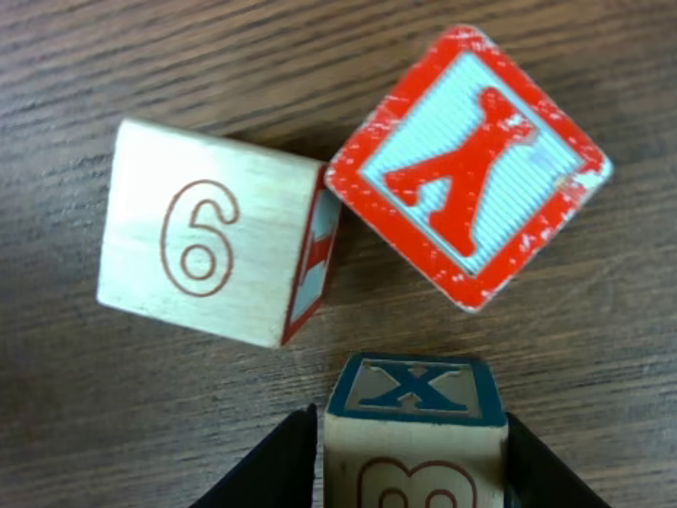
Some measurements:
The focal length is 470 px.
The lateral and vertical move bringing the gripper in line with the pale wooden cube at x=224, y=210 is 1.0 inches to the left and 1.9 inches up.
The camera is separated from the pale wooden cube at x=224, y=210 by 2.7 inches.
